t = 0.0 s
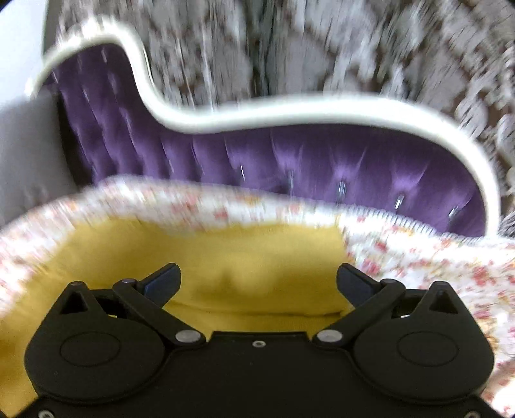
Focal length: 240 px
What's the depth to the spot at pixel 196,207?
The depth is 403 mm.

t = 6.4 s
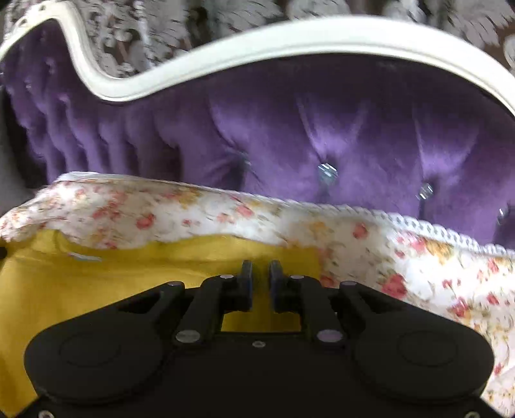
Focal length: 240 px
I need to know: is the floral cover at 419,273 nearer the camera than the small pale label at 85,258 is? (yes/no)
Yes

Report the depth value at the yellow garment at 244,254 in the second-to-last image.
Somewhere near 280 mm.

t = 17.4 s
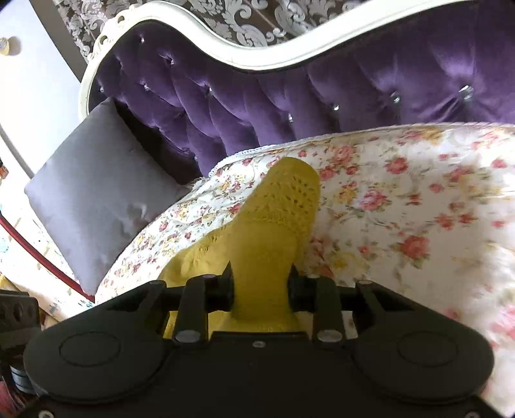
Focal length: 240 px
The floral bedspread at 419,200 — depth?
It's 175 mm away.

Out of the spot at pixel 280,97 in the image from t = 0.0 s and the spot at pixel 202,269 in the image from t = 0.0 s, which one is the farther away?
Looks like the spot at pixel 280,97 in the image from t = 0.0 s.

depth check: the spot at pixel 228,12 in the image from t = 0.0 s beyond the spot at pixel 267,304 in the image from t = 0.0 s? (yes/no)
Yes

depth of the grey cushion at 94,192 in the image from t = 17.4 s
442 mm from the camera.

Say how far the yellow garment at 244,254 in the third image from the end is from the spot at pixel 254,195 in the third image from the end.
155 mm

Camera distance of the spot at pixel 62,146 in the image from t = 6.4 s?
395 mm from the camera.

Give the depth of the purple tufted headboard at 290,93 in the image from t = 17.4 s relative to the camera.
352 mm.

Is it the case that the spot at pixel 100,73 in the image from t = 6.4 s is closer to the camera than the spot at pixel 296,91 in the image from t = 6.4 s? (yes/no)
No

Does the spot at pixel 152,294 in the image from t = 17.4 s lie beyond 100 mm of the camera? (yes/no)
No

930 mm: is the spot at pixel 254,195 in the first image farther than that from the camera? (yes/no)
No

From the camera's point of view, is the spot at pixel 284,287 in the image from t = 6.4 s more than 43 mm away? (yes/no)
Yes

